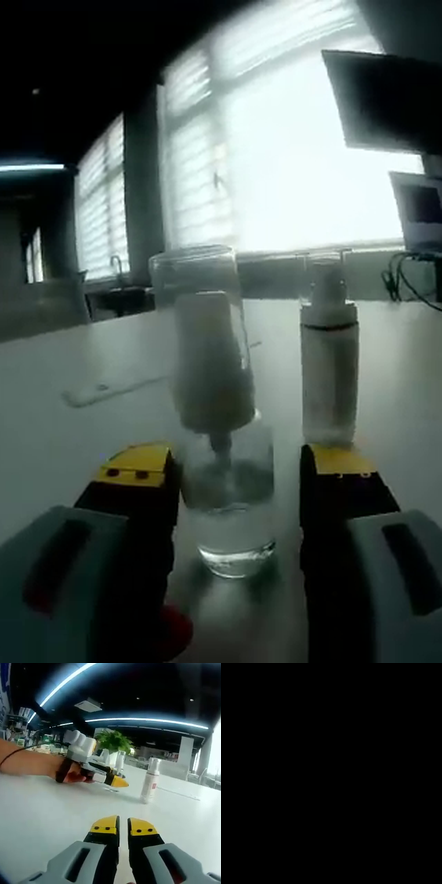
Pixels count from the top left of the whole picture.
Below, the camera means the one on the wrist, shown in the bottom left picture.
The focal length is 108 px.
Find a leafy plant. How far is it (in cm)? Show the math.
Location: (114, 741)
Opposite edges: (113, 752), (114, 730)
Size in pixels = √((114 − 113)² + (752 − 730)²) = 22 px
Real size ≈ 19.8 cm
Depth = focal length × real size ÷ size in pixels = 108 × 19.8 ÷ 22 = 97.2 cm
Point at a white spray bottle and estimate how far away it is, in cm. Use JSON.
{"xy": [149, 780], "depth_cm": 26.9}
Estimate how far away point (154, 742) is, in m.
5.164
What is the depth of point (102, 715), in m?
4.165
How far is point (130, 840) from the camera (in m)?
0.067
